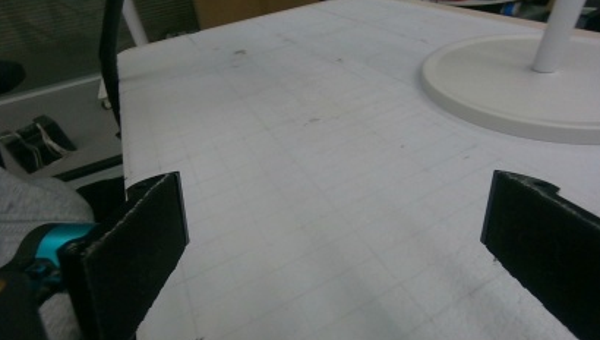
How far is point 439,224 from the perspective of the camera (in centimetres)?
17.8

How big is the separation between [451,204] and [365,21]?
1.386 ft

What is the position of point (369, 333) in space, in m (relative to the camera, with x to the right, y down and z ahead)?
(0.030, 0.071, 0.137)

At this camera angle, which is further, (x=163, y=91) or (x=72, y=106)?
(x=72, y=106)

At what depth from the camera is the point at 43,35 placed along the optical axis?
228.9cm

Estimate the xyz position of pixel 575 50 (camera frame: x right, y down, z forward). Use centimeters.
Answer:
(27.2, -11.8, 31.2)

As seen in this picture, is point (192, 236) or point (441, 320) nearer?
point (441, 320)

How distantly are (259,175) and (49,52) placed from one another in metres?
2.946

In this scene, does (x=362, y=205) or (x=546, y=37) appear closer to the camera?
(x=362, y=205)

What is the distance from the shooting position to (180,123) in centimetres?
31.3

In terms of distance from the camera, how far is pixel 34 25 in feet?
7.358

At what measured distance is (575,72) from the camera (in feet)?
0.905

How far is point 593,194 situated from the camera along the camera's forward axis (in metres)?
0.182

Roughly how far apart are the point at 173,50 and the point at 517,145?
0.500 meters

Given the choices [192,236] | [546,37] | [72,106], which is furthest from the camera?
[72,106]

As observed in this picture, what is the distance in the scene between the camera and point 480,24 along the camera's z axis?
1.452 ft

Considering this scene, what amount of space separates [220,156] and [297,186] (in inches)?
3.12

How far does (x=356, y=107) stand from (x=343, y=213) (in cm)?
13.4

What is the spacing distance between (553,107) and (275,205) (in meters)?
0.220

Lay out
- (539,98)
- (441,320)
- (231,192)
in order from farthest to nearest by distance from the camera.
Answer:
1. (539,98)
2. (231,192)
3. (441,320)

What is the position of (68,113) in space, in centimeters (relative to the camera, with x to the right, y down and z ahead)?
(-148.8, -36.2, 202.4)

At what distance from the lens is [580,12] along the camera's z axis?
0.834 ft

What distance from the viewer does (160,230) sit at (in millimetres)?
77
